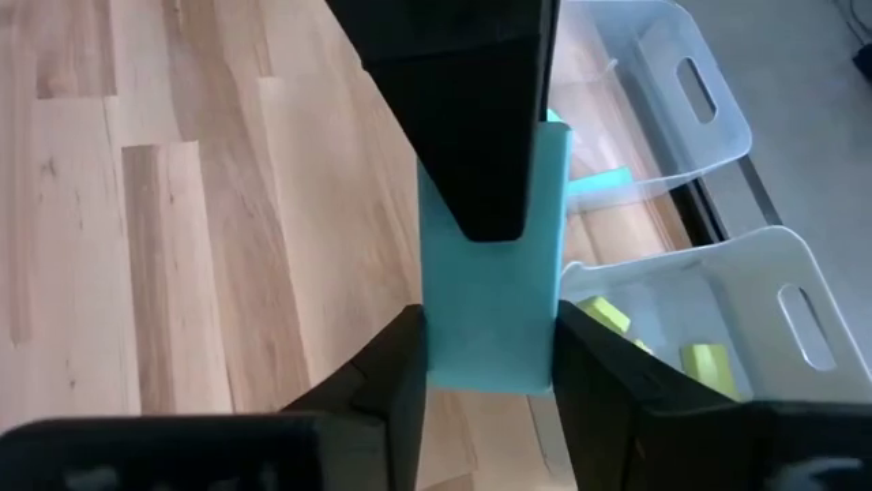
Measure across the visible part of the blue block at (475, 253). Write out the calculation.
True size ≈ 2.7 cm
Edge pixels: (421, 250), (560, 259)
Size in pixels = √((560 - 421)² + (259 - 250)²) = 139 px
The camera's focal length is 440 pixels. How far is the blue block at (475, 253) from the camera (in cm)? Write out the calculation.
Depth = focal length × true size / size in pixels = 440 × 2.7 / 139 = 8.5 cm
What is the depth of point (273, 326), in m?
0.268
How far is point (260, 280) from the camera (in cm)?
27.5
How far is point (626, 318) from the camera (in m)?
0.298
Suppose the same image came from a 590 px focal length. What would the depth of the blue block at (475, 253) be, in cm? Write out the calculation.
Depth = focal length × true size / size in pixels = 590 × 2.7 / 139 = 11.5 cm
